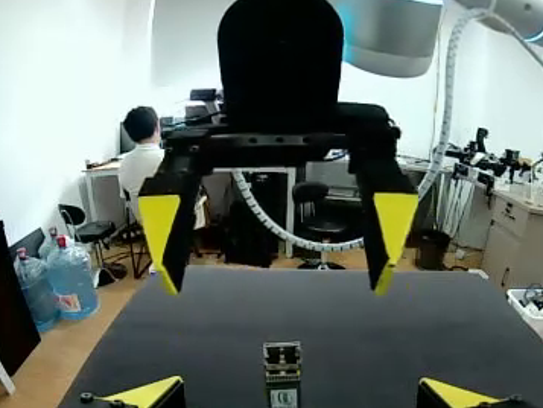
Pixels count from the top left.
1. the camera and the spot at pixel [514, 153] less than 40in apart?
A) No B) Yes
A
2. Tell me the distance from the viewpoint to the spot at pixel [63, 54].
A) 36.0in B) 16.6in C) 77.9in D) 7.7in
C
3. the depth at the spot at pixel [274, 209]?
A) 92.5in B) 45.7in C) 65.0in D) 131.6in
A
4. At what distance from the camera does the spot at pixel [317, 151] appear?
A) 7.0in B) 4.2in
A
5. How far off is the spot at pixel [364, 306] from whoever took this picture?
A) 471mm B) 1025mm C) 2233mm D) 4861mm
A
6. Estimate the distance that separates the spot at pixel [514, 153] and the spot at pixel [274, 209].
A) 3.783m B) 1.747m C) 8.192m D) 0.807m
B
